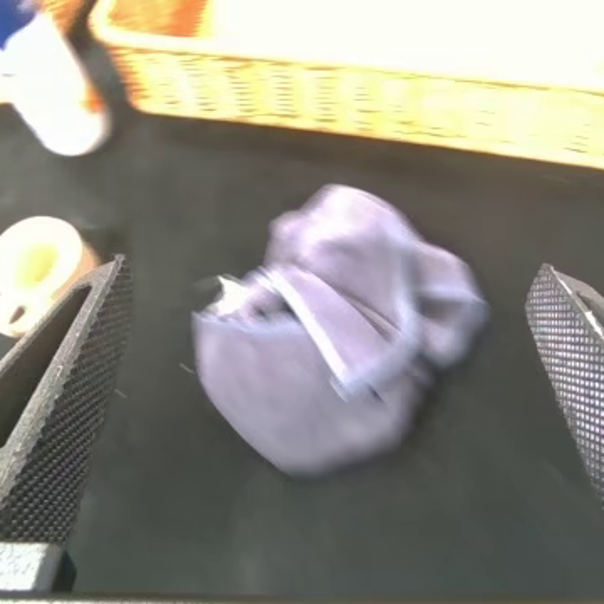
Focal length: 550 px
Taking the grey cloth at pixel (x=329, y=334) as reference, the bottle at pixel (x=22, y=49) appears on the left side in the photo.
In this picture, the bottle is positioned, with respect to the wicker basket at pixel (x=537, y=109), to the left.
